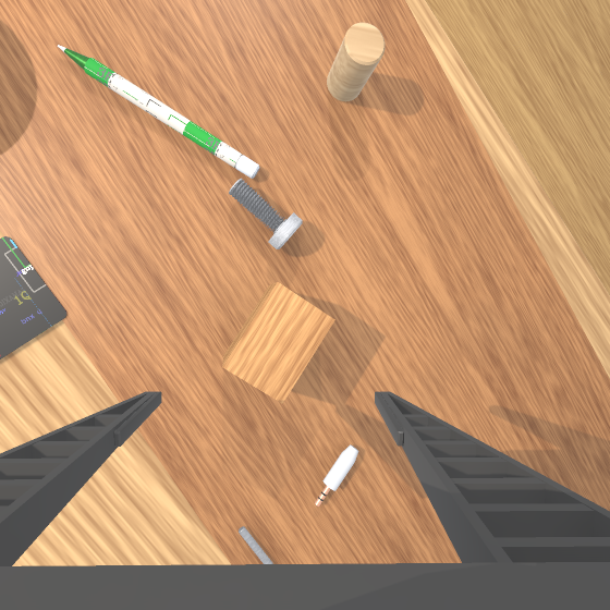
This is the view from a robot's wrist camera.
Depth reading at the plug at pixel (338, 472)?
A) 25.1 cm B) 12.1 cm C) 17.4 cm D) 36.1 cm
A
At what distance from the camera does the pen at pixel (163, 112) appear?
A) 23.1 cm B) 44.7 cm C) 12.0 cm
A
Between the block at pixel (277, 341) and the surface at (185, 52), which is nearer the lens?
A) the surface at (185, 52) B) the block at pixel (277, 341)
B
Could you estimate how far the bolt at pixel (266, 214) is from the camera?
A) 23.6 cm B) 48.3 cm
A
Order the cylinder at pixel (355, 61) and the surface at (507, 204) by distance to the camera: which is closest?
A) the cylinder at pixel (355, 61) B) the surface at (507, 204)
A
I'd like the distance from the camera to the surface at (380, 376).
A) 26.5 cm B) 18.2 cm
A
